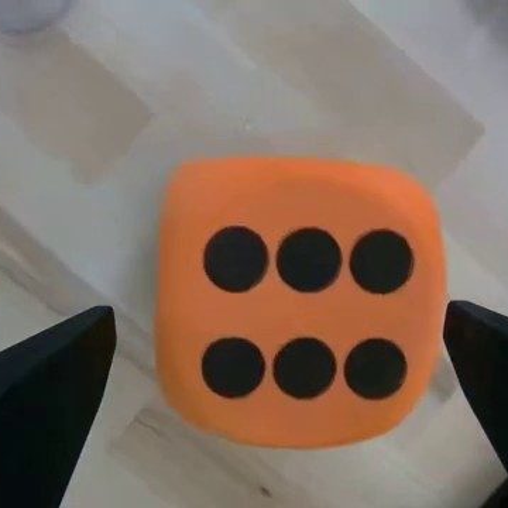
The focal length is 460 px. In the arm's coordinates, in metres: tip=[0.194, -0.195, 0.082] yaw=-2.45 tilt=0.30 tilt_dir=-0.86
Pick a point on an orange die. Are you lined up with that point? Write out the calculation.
Orange die: at (301, 311)
Where the gripper would land: (288, 320)
Offset right in the picture: about 0.003 m
Offset up in the picture: about 0.002 m
Picture right, in the arm's axes = (cos(yaw), sin(yaw)) = (cos(-2.45), sin(-2.45)) = (-0.770, -0.638)
Picture up, in the arm's axes = (-sin(yaw), cos(yaw)) = (0.638, -0.770)
Move = offset right * picture right + offset up * picture up = 0.003 * (-0.770, -0.638) + 0.002 * (0.638, -0.770) = (-0.001, -0.003) m
Goal = tip + move = (0.194, -0.195) + (-0.001, -0.003) = (0.193, -0.198) m
Distance to move = sqrt((-0.001)^2 + (-0.003)^2) = 0.003 m
Lined up (within 0.02 m)? 0.003 < 0.02, so yes
